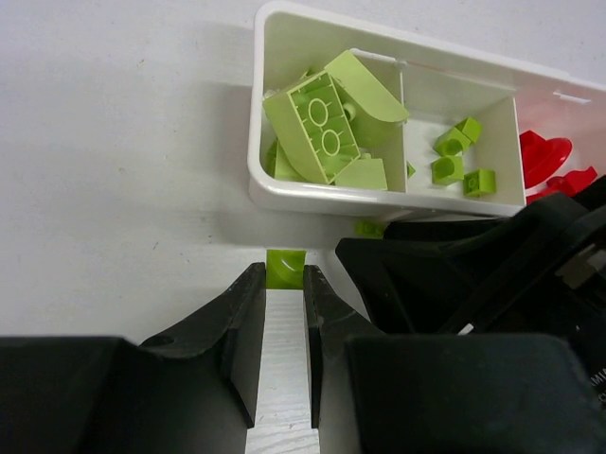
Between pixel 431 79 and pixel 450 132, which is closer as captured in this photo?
pixel 431 79

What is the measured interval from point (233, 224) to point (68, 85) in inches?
4.60

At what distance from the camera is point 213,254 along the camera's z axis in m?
0.21

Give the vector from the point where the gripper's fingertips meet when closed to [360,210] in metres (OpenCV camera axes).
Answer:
(0.035, -0.028, 0.049)

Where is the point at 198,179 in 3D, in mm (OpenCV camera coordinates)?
(-62, -31, 213)

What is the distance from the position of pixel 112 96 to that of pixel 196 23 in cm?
7.2

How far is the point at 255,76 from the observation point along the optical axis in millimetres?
166

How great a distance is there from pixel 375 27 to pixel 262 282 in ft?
0.48

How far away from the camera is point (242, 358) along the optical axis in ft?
0.27

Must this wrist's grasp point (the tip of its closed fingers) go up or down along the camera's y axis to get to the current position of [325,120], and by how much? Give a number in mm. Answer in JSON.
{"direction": "up", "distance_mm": 69}

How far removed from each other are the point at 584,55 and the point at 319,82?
31.6cm

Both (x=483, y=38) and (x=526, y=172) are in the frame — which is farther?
(x=483, y=38)

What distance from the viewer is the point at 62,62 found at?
7.92 inches

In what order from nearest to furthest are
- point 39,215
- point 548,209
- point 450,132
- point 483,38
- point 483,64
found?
point 548,209 < point 39,215 < point 483,64 < point 450,132 < point 483,38

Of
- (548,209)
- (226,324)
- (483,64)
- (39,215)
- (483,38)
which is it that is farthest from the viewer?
(483,38)

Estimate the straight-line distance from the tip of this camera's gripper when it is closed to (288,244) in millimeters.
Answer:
74

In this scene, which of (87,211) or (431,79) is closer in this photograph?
(87,211)

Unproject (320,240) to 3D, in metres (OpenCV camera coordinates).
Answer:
(0.009, 0.005, 0.229)

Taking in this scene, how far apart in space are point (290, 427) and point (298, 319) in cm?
5.9

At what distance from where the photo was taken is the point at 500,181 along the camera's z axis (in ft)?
0.82

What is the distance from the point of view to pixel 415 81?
8.94 inches

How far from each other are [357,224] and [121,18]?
7.34 inches

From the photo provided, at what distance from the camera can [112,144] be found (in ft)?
0.66

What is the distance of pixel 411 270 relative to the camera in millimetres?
168

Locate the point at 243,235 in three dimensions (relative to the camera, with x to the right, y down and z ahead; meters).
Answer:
(-0.036, 0.002, 0.215)

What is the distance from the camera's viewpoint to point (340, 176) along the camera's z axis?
0.20m

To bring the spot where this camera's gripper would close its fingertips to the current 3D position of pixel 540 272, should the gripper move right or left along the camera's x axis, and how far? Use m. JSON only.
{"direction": "right", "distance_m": 0.078}
